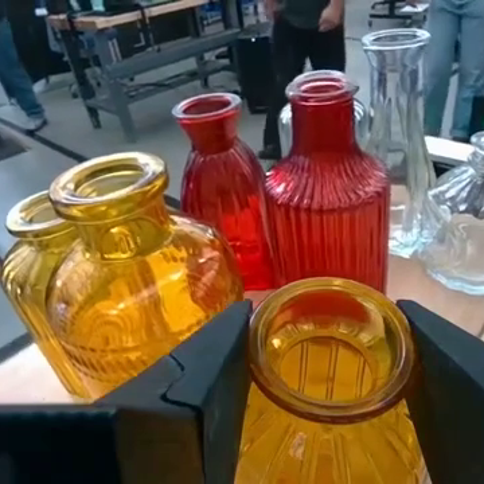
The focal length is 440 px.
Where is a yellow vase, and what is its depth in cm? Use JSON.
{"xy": [328, 425], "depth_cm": 9.0}
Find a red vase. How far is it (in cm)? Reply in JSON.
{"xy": [328, 182], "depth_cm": 18.4}
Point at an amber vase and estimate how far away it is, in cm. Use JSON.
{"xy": [145, 281], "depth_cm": 14.7}
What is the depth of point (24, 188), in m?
2.771
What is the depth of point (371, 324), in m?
0.098
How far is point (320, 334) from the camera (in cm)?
9.9
